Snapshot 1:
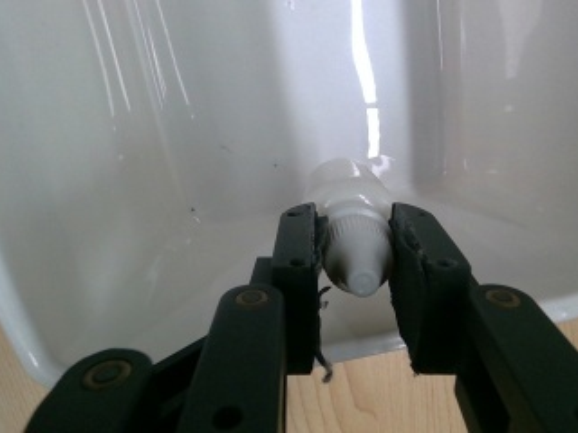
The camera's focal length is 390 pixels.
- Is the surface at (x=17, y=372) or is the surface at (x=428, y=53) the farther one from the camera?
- the surface at (x=17, y=372)
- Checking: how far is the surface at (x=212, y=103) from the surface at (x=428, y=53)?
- 11.7 centimeters
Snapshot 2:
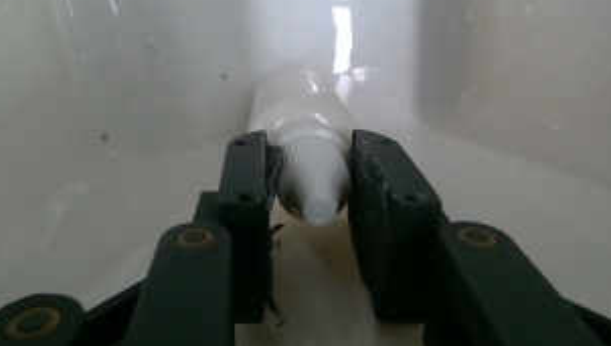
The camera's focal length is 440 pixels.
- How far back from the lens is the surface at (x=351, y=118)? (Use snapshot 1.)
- 21.0 centimeters
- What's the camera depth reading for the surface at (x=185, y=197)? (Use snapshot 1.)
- 21.7 centimeters
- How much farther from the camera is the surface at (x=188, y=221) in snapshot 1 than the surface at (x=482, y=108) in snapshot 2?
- 4.3 centimeters
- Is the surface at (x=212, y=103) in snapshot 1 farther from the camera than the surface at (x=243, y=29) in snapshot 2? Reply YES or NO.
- YES
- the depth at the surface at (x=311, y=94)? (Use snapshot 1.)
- 20.6 centimeters
